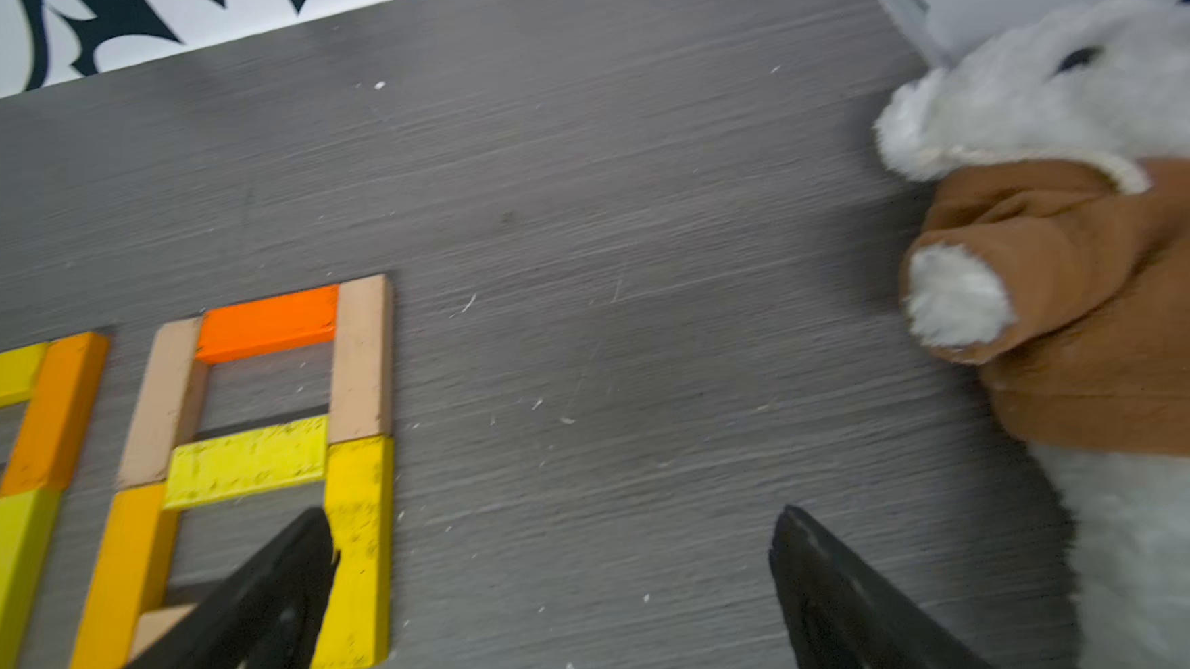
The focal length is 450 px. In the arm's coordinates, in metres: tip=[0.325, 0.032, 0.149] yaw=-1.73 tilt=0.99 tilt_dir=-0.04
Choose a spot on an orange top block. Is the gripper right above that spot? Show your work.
Orange top block: pixel (289, 321)
Going straight down, the gripper lands at: (618, 536)
Gap right in the picture ≈ -0.195 m
Gap up in the picture ≈ 0.107 m
Picture right, in the arm's axes = (cos(yaw), sin(yaw)) = (cos(-1.73), sin(-1.73)) = (-0.159, -0.987)
Picture up, in the arm's axes = (-sin(yaw), cos(yaw)) = (0.987, -0.159)
Move = gap right · picture right + gap up · picture up = -0.195 · (-0.159, -0.987) + 0.107 · (0.987, -0.159) = (0.137, 0.175) m
Target = tip + move = (0.325, 0.032) + (0.137, 0.175) = (0.462, 0.207) m
Distance to move = √(0.137² + 0.175²) = 0.222 m
Lined up (within 0.02 m)? 0.222 ≥ 0.02, so no
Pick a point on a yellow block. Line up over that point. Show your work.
Yellow block: pixel (240, 464)
Going straight down, the gripper lands at: (618, 536)
Gap right in the picture ≈ -0.202 m
Gap up in the picture ≈ 0.030 m
Picture right, in the arm's axes = (cos(yaw), sin(yaw)) = (cos(-1.73), sin(-1.73)) = (-0.159, -0.987)
Picture up, in the arm's axes = (-sin(yaw), cos(yaw)) = (0.987, -0.159)
Move = gap right · picture right + gap up · picture up = -0.202 · (-0.159, -0.987) + 0.030 · (0.987, -0.159) = (0.062, 0.195) m
Target = tip + move = (0.325, 0.032) + (0.062, 0.195) = (0.387, 0.227) m
Distance to move = √(0.062² + 0.195²) = 0.205 m
Lined up to begin with (within 0.02 m)? 0.205 ≥ 0.02, so no
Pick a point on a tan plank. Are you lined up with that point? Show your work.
Tan plank: pixel (361, 343)
Going straight down, the gripper lands at: (618, 536)
Gap right in the picture ≈ -0.144 m
Gap up in the picture ≈ 0.091 m
Picture right, in the arm's axes = (cos(yaw), sin(yaw)) = (cos(-1.73), sin(-1.73)) = (-0.159, -0.987)
Picture up, in the arm's axes = (-sin(yaw), cos(yaw)) = (0.987, -0.159)
Move = gap right · picture right + gap up · picture up = -0.144 · (-0.159, -0.987) + 0.091 · (0.987, -0.159) = (0.113, 0.128) m
Target = tip + move = (0.325, 0.032) + (0.113, 0.128) = (0.438, 0.160) m
Distance to move = √(0.113² + 0.128²) = 0.171 m
Lined up (within 0.02 m)? 0.171 ≥ 0.02, so no
